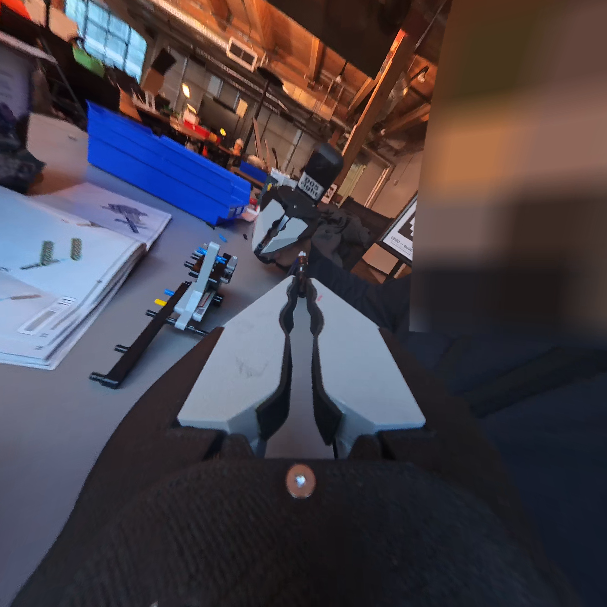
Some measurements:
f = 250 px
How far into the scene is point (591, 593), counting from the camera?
16.3 centimeters
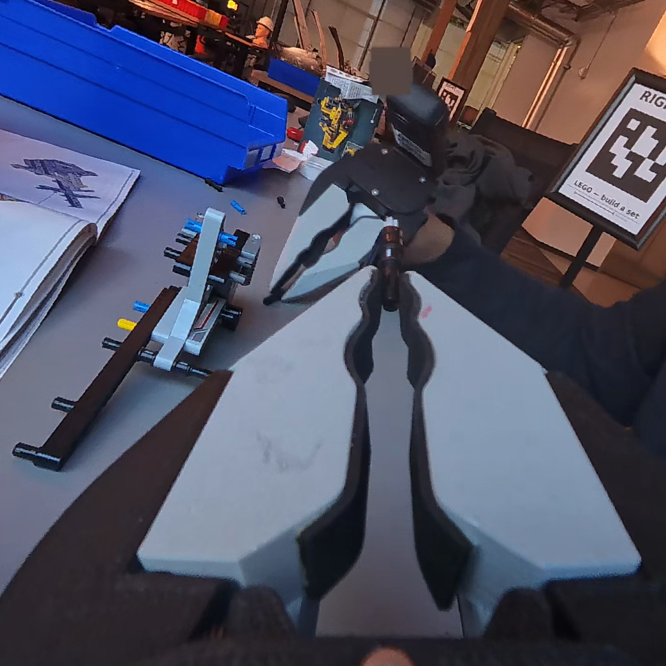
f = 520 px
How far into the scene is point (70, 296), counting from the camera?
30.4 centimeters
